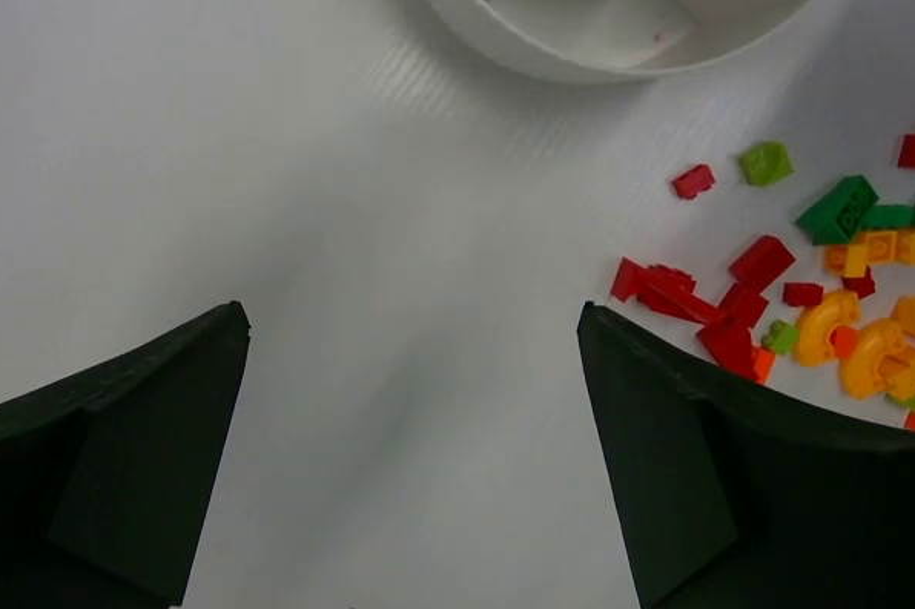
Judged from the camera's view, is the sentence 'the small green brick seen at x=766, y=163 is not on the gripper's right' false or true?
False.
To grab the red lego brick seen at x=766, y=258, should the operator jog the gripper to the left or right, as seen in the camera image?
Right.
